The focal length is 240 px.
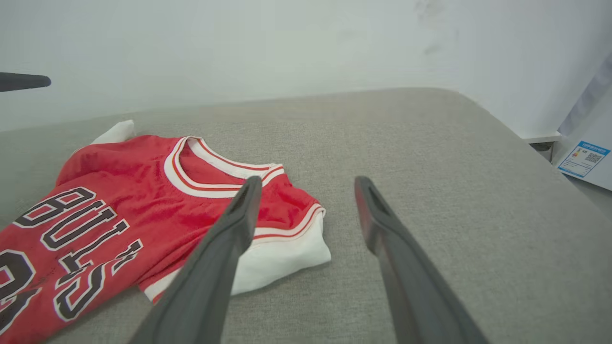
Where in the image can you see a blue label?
(583,159)

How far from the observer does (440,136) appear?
0.32 metres

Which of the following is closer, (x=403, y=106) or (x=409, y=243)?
(x=409, y=243)

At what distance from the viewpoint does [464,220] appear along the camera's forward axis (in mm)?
219

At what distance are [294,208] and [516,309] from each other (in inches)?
7.43

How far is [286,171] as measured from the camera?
27.2cm

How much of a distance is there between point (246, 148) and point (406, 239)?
0.26 meters

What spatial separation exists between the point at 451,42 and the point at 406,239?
0.65m

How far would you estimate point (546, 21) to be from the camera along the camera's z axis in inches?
20.41

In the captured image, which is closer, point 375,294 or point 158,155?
point 375,294

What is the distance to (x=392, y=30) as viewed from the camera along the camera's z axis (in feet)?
1.72

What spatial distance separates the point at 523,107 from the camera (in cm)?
66.4

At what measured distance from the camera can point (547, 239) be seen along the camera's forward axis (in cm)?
19.9

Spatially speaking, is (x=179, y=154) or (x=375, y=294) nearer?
(x=375, y=294)

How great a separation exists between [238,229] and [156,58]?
62.2 cm

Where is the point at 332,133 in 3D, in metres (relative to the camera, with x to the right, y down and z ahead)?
(0.038, -0.050, 0.326)

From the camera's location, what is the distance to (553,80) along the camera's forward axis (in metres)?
0.61

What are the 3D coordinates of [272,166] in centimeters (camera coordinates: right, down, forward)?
(-3.7, -0.3, 26.6)
